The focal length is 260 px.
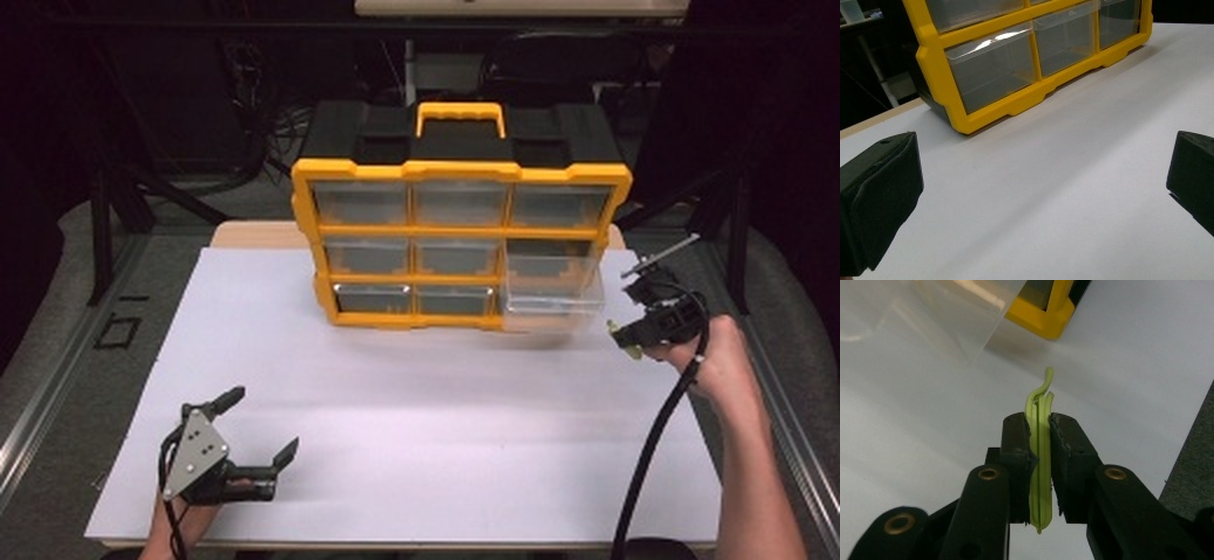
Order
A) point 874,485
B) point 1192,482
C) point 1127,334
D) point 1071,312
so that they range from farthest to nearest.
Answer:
1. point 1192,482
2. point 1127,334
3. point 874,485
4. point 1071,312

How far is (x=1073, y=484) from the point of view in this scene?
0.074 m

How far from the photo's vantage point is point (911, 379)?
231mm

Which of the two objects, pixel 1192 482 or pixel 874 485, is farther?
pixel 1192 482

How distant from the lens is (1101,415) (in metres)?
0.239

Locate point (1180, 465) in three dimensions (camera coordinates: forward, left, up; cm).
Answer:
(87.8, -51.7, -15.4)

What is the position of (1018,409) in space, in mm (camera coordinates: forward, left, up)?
(235, 8, 10)

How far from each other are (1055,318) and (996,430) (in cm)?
10.6

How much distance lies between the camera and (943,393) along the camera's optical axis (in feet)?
0.758

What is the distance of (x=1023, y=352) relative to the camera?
24.0 cm

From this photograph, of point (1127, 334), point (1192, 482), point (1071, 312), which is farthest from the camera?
point (1192, 482)

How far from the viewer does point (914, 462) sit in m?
0.223

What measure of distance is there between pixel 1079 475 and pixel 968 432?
17.0 cm

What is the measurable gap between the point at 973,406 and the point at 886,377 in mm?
85

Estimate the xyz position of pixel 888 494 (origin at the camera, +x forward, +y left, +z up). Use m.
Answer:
(0.218, 0.122, -0.065)

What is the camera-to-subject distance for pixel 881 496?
217 mm

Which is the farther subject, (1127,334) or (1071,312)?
(1127,334)

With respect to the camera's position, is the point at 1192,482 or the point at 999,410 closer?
the point at 999,410

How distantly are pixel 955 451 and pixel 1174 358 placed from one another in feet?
0.737

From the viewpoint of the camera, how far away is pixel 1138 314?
25.1cm

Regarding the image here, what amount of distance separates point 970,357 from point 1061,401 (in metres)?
0.093

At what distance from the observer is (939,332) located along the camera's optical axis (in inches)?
9.33

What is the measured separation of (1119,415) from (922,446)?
7.18 inches
